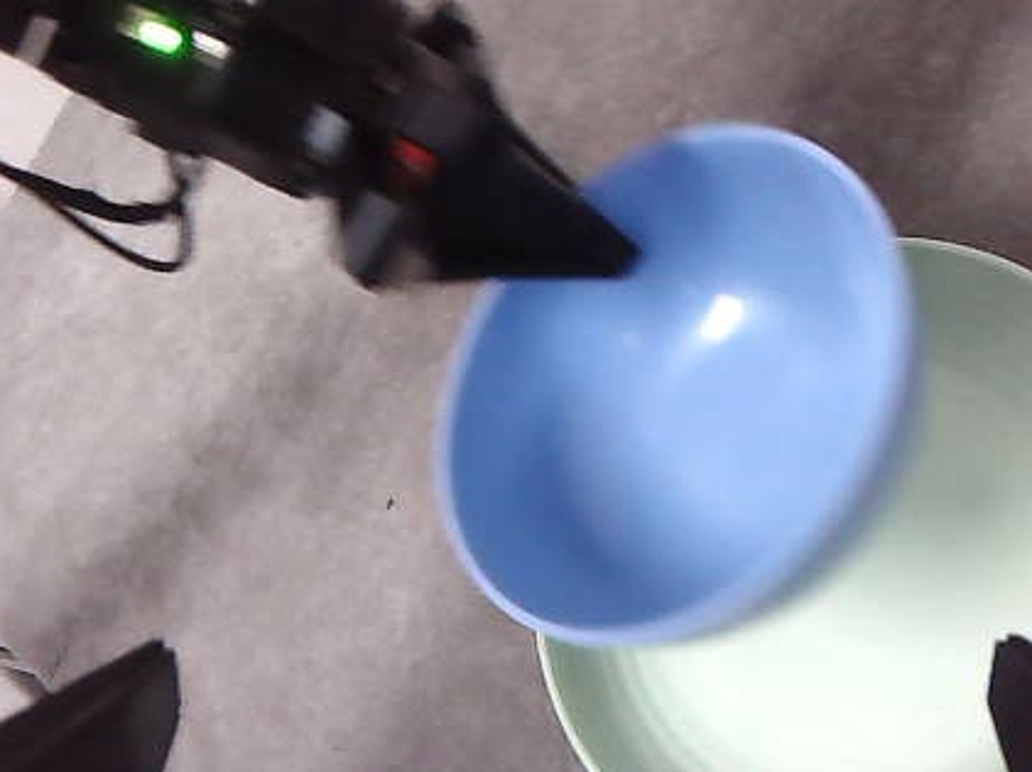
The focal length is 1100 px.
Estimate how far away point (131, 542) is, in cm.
55.1
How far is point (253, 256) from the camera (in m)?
0.591
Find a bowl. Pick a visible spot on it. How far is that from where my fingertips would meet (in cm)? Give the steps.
Where the fingertips would meet: pixel (592, 674), depth ~ 12.3 cm
Bowl: pixel (675, 435), depth ~ 33.0 cm
Ahead = object depth - fingertip depth = 33.0 - 12.3 = 20.7 cm
Right of the fingertips ~ 2.6 cm
Down from the fingertips ~ -2.2 cm
Straight-line distance = sqrt(ahead**2 + right**2 + down**2) = sqrt(20.7**2 + 2.6**2 + (-2.2)**2) = 21.0 cm
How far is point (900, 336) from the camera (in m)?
0.254
